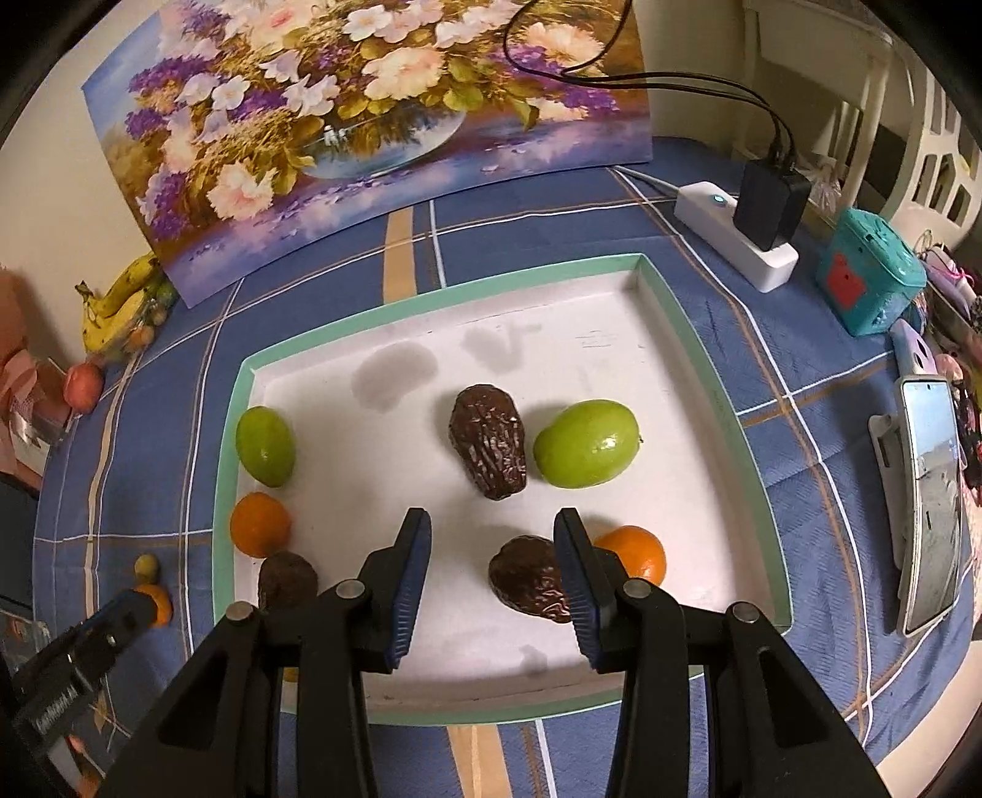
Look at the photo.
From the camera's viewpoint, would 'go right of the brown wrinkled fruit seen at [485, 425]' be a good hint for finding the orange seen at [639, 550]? Yes.
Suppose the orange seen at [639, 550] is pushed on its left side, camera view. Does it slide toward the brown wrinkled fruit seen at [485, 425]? No.
